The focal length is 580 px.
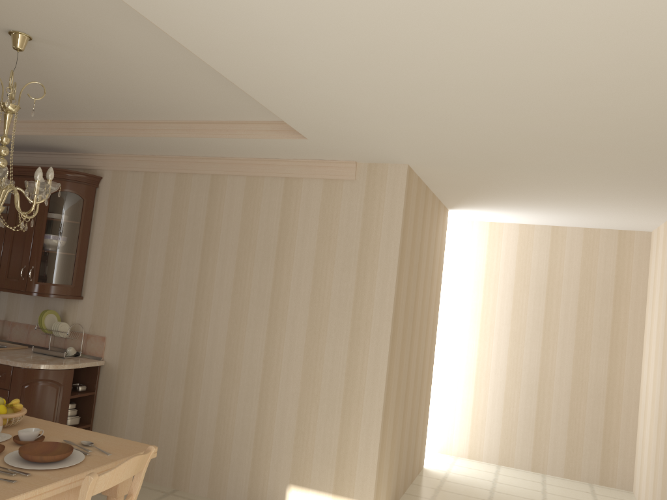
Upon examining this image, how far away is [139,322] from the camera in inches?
178

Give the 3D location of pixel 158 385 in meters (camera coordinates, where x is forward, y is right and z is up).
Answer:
(4.41, -1.34, -1.04)

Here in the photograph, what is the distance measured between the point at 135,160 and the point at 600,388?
189 inches

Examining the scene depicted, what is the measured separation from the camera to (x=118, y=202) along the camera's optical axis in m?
4.72

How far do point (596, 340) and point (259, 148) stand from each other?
3.91 metres

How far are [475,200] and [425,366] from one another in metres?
1.55

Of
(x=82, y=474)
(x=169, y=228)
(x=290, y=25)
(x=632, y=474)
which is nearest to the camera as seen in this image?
(x=290, y=25)

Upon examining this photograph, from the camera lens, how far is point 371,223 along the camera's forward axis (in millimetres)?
3975

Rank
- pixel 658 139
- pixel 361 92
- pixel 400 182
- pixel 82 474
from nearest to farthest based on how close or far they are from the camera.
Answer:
1. pixel 82 474
2. pixel 361 92
3. pixel 658 139
4. pixel 400 182

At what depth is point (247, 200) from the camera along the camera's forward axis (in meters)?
4.32

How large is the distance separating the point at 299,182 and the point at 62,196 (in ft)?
6.45

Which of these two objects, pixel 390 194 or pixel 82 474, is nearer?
pixel 82 474

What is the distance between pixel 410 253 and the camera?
4.24 m

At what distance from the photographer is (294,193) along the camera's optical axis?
13.8ft

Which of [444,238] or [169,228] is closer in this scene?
[169,228]

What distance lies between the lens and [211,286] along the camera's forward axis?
4.35 metres

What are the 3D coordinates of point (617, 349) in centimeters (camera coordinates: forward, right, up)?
(564, 278, -98)

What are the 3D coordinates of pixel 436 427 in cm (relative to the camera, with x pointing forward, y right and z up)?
(615, 109, -189)

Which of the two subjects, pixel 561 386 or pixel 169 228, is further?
pixel 561 386

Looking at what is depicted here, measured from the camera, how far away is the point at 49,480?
7.05ft

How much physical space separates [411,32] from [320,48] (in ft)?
1.26

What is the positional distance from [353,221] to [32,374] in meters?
2.53

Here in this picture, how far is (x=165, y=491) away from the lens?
13.8ft
